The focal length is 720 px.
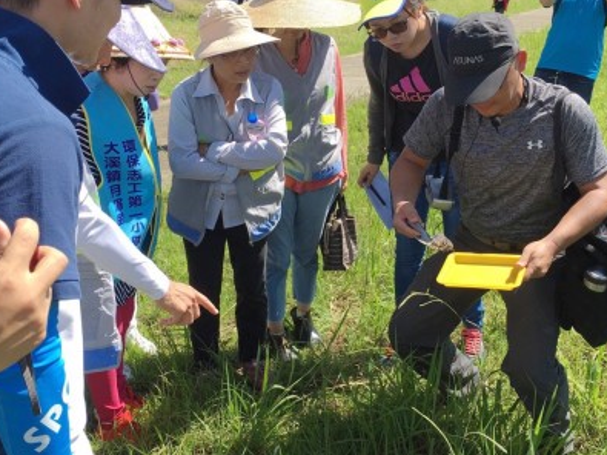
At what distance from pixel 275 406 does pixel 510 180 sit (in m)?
1.10

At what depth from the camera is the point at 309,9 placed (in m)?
3.14

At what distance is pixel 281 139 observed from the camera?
283 centimetres

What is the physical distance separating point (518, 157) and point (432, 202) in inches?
17.4

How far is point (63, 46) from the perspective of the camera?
115cm

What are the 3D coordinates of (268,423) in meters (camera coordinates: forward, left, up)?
(2.50, 0.12, -0.68)

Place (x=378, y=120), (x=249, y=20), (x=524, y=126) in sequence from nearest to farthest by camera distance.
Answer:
(x=524, y=126)
(x=249, y=20)
(x=378, y=120)

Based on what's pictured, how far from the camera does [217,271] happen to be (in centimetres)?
298

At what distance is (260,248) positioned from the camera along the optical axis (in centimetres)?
300

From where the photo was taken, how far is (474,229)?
8.19 ft

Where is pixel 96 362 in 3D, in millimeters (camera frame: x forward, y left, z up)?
(2466, 704, -456)

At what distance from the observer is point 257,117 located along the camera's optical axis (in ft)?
9.32

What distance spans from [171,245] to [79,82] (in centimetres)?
351

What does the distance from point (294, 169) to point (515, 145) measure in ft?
3.95

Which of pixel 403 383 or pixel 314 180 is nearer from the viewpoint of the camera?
pixel 403 383

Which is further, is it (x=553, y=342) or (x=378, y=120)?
(x=378, y=120)

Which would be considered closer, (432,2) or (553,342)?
(553,342)

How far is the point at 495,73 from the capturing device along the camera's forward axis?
2.14m

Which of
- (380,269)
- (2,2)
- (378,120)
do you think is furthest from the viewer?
(380,269)

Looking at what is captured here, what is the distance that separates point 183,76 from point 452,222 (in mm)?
8203

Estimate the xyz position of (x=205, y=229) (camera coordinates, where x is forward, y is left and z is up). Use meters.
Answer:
(2.87, 0.39, -0.01)

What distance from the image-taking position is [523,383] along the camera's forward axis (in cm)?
231

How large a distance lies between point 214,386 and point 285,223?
0.79 metres
